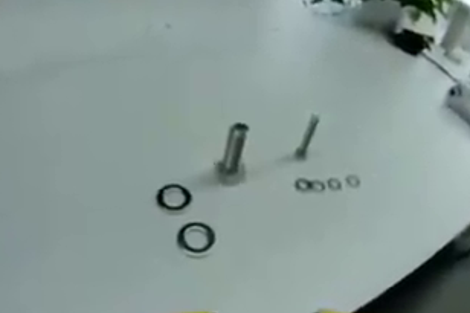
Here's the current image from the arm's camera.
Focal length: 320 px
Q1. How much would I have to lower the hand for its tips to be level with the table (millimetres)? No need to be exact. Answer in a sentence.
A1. The tips are 136 millimeters up.

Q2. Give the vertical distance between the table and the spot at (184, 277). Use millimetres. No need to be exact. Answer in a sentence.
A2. Its height is 0 millimeters.

